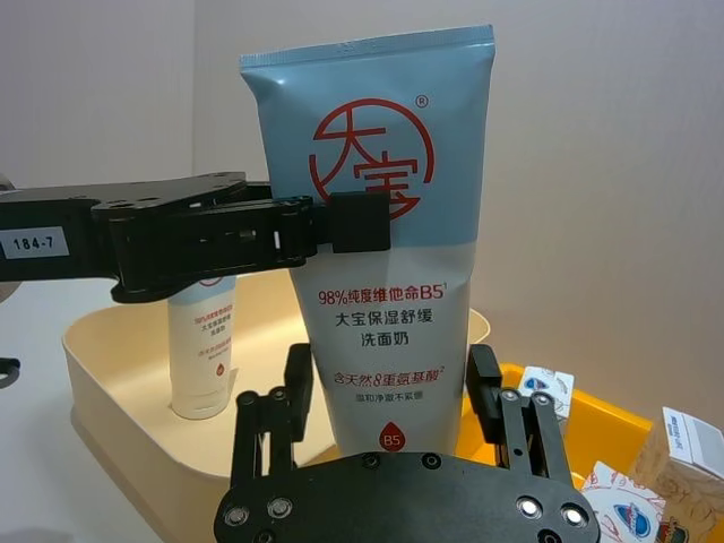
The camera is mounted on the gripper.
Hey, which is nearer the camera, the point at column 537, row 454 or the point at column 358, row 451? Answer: the point at column 537, row 454
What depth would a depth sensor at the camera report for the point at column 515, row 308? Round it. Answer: 47 cm
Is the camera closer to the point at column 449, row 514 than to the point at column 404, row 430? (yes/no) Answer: yes
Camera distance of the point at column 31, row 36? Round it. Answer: 57 cm
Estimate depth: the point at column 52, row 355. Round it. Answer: 43 cm
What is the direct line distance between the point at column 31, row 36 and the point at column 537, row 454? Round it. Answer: 75 cm
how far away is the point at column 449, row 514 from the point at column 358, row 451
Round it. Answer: 6 cm
